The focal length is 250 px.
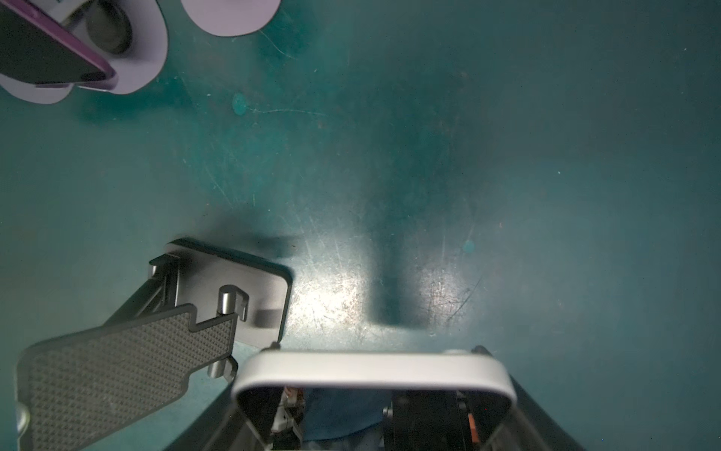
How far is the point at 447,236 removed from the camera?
7.97 inches

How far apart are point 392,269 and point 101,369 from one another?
179 millimetres

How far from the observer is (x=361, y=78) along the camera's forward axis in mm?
188

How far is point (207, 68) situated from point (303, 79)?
3.04 inches

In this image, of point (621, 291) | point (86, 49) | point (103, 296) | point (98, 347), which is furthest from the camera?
point (103, 296)

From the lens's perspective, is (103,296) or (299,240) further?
(103,296)

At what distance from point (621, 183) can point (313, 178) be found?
0.752 feet

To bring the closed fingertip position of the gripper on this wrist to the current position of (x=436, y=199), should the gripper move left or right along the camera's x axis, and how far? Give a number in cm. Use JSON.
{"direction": "right", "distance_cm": 5.0}

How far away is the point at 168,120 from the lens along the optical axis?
0.680ft

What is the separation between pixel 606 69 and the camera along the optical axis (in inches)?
6.80

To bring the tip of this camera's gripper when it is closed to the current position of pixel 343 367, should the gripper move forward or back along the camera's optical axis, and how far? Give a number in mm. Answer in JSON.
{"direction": "back", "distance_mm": 33}

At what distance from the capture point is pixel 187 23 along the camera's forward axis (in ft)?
0.63

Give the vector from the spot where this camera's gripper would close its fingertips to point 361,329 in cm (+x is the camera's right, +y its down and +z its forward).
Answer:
(-0.9, 4.2, 13.0)

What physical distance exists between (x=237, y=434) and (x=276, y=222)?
0.526 feet

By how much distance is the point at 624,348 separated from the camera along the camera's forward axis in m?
0.21

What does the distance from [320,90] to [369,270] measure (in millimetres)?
139

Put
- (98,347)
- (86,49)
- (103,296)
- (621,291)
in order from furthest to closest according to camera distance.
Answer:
(103,296) → (621,291) → (86,49) → (98,347)

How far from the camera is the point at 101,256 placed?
23.7 centimetres

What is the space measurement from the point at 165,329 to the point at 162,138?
0.485 feet

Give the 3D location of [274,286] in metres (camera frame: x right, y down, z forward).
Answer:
(-0.085, 0.056, 0.218)

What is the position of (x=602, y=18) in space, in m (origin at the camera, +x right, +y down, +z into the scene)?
(0.152, -0.124, 0.168)

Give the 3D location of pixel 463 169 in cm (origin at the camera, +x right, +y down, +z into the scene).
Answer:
(6.8, -3.4, 19.3)

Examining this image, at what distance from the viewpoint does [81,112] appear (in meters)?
0.21

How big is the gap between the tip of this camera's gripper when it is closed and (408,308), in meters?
0.13

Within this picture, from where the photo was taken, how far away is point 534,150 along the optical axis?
186 mm

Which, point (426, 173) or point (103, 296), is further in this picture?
point (103, 296)
